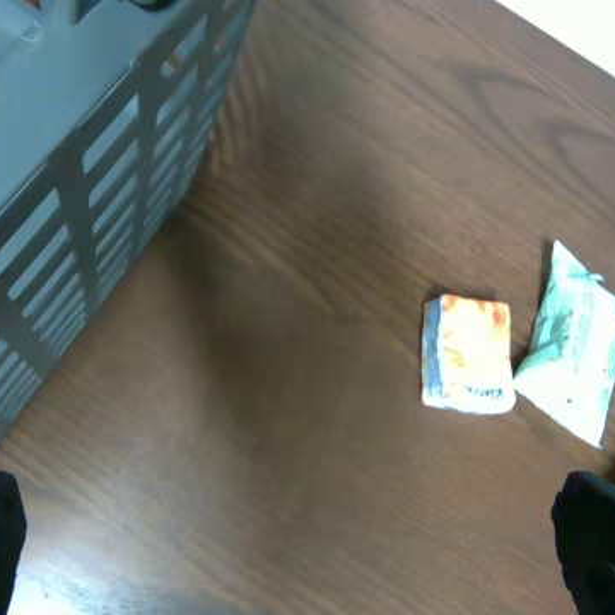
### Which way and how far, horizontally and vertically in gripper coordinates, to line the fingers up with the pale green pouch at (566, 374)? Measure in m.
right by 0.19, then down by 0.13

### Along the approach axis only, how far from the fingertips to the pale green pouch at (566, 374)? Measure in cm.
24

